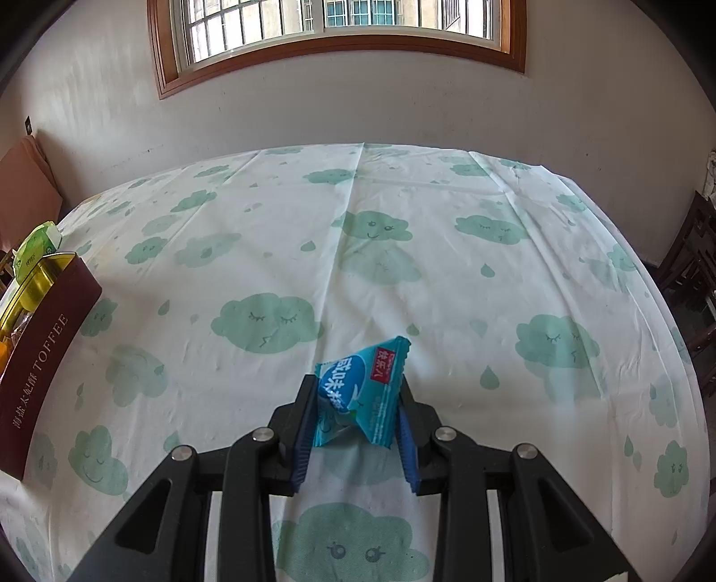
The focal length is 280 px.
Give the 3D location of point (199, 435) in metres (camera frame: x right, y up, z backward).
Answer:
(-0.077, -0.063, -0.112)

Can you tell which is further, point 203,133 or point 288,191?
point 203,133

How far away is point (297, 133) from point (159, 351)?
3.493 feet

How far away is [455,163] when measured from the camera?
0.32m

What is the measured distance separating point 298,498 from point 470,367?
10.5cm

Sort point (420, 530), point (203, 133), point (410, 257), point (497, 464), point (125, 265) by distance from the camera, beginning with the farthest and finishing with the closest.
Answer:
point (203, 133), point (125, 265), point (410, 257), point (420, 530), point (497, 464)

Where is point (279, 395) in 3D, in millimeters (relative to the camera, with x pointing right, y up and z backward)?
(-36, -42, -128)

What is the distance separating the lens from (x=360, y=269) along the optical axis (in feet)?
0.60

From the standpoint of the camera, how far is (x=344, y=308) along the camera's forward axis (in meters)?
0.16

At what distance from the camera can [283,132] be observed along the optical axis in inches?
36.08

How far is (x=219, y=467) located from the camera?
64 millimetres

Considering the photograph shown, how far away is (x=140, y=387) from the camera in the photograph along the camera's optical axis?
12.8 cm

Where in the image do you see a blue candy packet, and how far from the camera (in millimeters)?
(362, 393), 95 millimeters

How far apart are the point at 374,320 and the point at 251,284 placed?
8.9cm

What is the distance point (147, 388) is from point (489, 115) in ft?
3.90

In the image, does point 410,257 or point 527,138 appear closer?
point 410,257

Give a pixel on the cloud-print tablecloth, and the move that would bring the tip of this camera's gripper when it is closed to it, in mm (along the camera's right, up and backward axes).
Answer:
[447,291], offset (59, 48, -38)

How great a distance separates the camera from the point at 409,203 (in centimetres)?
24.2

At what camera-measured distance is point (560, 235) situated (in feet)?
0.69

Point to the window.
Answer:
[340,31]
